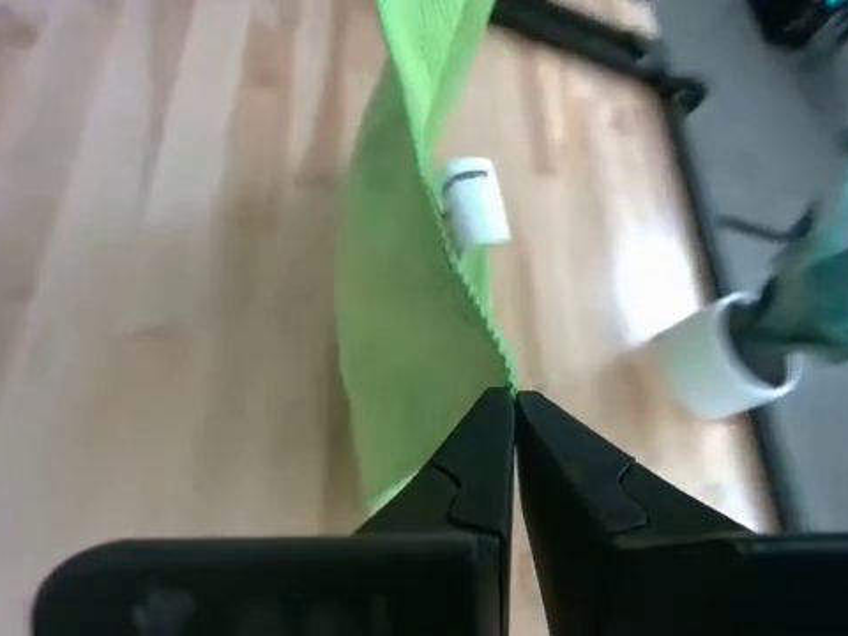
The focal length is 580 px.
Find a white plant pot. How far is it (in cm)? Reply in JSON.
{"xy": [719, 389], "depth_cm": 49.2}
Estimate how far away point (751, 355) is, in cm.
49.4
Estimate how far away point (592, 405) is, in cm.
48.3
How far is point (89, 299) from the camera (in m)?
0.348
